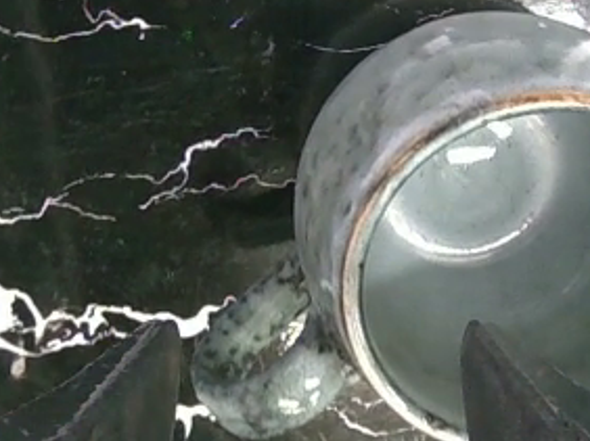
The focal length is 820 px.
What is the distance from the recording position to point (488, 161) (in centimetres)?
24.1

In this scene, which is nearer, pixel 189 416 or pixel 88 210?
pixel 88 210

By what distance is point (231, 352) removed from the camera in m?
0.20

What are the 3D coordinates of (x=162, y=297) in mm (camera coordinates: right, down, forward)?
(-41, 24, 259)

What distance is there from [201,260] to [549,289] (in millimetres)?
104

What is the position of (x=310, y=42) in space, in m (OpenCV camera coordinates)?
(0.005, -0.050, 0.232)

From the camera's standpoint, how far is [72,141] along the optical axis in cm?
24.2

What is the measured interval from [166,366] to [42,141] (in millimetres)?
125

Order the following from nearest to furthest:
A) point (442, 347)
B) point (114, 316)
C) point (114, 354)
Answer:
point (114, 354) → point (442, 347) → point (114, 316)

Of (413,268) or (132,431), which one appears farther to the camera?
(413,268)

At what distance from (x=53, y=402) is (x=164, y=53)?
14.6 cm

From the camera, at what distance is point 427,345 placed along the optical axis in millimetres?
207

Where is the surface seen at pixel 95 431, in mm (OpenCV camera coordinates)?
(-24, 25, 98)

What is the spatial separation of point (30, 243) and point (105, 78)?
0.187ft

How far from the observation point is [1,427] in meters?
0.10

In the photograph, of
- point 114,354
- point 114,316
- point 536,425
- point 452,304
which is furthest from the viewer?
point 114,316

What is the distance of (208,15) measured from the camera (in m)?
0.23

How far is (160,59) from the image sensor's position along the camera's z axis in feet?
0.77

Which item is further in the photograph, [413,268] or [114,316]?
[114,316]

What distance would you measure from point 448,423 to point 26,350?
15.0 cm

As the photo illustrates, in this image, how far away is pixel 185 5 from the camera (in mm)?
229

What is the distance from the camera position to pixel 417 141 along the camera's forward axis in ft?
0.50

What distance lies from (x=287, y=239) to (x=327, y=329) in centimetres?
7.3
